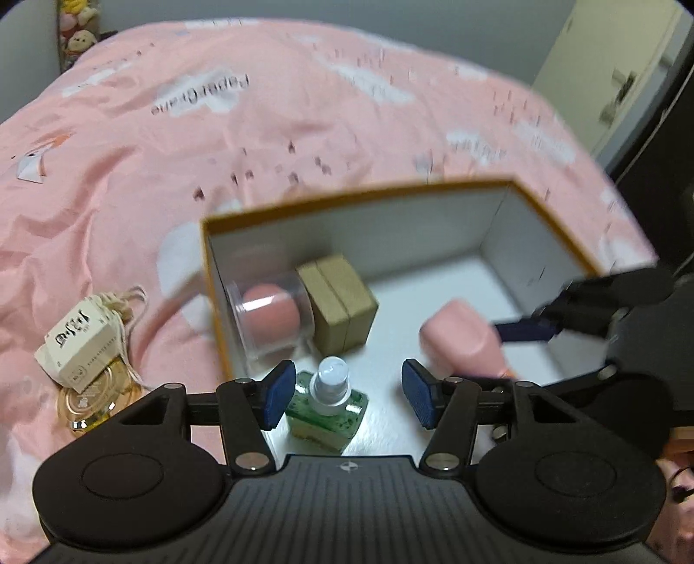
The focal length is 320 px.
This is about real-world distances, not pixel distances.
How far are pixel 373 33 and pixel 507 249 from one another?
1925 mm

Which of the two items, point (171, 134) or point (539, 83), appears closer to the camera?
point (171, 134)

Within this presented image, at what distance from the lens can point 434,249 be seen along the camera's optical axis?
33.2 centimetres

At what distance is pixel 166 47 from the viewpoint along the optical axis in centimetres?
45.8

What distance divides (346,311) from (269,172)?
0.199 m

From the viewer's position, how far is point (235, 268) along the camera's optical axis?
0.237 meters

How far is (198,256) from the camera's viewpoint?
0.247 metres

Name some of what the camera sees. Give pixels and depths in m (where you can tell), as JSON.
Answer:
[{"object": "green spray bottle", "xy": [328, 406]}, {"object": "door", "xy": [625, 74]}, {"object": "tan carton", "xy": [341, 300], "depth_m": 0.241}, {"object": "orange cap", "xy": [462, 341], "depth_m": 0.194}, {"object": "gold round tin", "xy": [93, 401], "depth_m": 0.167}, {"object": "pink sponge", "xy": [271, 313], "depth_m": 0.240}]

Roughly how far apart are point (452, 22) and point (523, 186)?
2052mm

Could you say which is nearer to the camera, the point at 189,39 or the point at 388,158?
the point at 388,158

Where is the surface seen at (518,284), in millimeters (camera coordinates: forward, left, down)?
(319, -185, -6)

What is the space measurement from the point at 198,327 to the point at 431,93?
2.471 ft

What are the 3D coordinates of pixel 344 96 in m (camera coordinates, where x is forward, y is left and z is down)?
(0.476, 0.009, -0.326)

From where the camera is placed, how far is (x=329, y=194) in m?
0.224

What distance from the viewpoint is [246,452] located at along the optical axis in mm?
65

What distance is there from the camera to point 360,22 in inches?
56.61

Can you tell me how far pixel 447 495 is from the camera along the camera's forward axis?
4.8 centimetres

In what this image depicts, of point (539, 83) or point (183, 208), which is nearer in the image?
point (183, 208)
